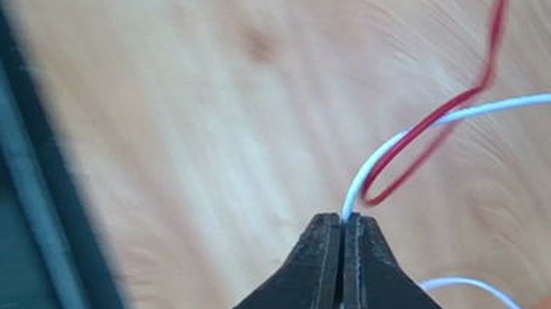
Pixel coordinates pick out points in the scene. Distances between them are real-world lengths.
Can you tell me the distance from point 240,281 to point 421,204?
0.305 feet

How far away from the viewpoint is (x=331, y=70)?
29.7 cm

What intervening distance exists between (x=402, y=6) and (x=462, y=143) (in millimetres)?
67

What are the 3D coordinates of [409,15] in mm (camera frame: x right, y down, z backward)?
(60, -62, -284)

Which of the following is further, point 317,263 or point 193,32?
point 193,32

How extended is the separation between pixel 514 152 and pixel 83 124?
213 millimetres

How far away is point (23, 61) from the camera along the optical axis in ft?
1.191

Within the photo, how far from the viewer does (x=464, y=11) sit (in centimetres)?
27.5

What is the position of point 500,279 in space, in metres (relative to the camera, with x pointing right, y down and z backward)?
(0.095, 0.053, -0.265)

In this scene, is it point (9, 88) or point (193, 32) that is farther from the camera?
point (9, 88)

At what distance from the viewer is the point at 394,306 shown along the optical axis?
0.088 meters

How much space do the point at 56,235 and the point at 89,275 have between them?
0.028m

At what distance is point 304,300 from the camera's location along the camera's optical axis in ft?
0.303

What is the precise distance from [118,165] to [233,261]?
78 millimetres

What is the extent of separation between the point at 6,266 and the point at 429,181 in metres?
0.224

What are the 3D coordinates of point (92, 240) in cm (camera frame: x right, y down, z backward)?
(-9.2, 4.4, -34.2)

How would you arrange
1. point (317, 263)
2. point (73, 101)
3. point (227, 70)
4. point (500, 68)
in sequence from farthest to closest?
1. point (73, 101)
2. point (227, 70)
3. point (500, 68)
4. point (317, 263)

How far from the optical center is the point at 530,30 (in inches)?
10.42

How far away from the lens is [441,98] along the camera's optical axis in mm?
278

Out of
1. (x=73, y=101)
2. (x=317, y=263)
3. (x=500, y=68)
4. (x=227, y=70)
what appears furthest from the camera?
(x=73, y=101)

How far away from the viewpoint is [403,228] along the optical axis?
0.281 metres

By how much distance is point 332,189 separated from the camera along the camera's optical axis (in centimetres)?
29.4

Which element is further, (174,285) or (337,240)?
(174,285)
